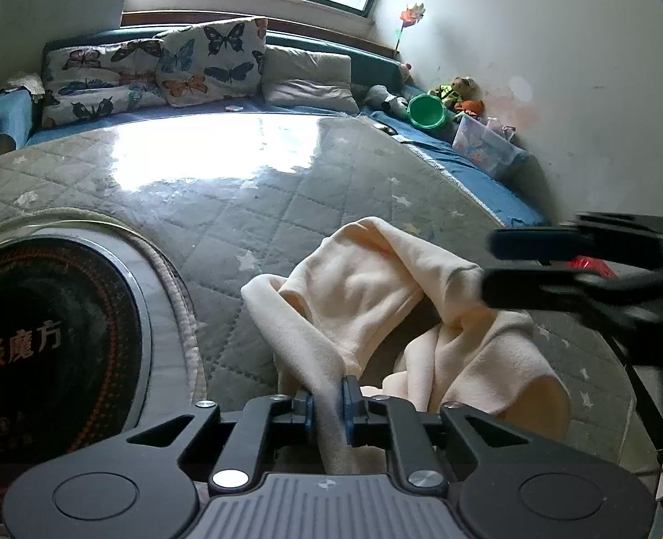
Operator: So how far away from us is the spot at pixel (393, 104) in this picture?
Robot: 77.7 in
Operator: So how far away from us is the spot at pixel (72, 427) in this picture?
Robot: 5.1 in
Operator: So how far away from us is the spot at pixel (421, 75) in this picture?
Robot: 86.9 in
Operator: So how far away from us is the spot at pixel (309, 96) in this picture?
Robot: 64.6 in
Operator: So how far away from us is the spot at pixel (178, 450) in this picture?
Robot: 2.6 in
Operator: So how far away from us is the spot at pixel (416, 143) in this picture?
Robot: 66.4 in
